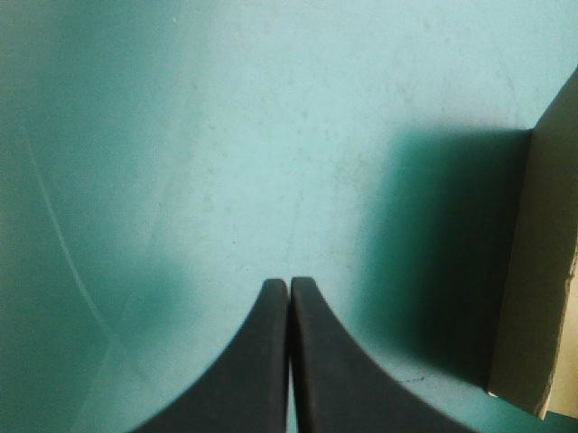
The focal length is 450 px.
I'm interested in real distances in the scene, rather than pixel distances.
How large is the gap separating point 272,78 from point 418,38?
113 millimetres

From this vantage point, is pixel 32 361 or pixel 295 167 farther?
pixel 295 167

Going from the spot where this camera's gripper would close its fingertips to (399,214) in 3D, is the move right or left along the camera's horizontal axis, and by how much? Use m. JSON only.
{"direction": "right", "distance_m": 0.068}

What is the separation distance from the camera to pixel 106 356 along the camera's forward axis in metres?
0.20

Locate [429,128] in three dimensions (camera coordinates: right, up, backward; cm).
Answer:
(9.4, 4.3, -29.2)

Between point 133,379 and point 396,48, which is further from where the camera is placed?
point 396,48

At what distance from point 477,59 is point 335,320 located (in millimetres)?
284

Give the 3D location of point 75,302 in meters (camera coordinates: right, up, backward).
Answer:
(-0.094, -0.049, -0.202)

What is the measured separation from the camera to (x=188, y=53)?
0.779 feet

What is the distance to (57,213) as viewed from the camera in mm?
203

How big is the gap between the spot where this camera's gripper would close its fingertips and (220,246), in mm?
115

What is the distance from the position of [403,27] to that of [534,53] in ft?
0.39

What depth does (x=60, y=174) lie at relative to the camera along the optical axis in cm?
20.6

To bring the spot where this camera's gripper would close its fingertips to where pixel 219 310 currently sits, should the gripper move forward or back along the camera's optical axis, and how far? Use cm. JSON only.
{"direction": "forward", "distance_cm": 10.5}

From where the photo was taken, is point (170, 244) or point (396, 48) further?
point (396, 48)

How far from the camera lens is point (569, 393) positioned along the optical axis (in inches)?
11.94

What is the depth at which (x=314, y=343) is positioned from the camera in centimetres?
8.4

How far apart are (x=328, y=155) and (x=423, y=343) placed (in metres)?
0.13

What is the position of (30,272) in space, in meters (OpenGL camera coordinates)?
(-0.111, -0.034, -0.196)

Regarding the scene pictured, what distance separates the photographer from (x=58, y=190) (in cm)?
20.5

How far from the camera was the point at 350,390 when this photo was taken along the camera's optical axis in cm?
6.8

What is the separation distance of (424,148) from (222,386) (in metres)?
0.25

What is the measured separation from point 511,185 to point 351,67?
0.464ft

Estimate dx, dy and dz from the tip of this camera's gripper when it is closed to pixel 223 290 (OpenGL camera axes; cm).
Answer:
(-3.3, -1.7, -10.7)

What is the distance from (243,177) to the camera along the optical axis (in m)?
0.24
